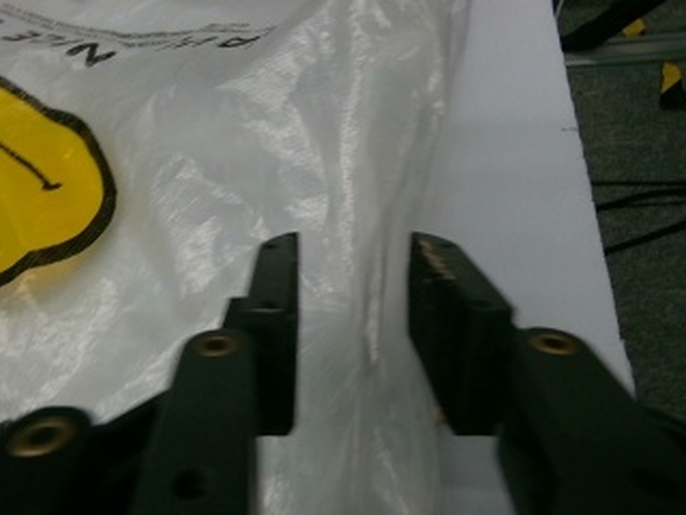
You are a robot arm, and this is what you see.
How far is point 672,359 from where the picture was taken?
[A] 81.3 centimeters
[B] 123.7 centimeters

A

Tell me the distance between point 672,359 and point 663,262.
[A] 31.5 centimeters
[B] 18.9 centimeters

B

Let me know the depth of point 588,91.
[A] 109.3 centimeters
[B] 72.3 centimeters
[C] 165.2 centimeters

A

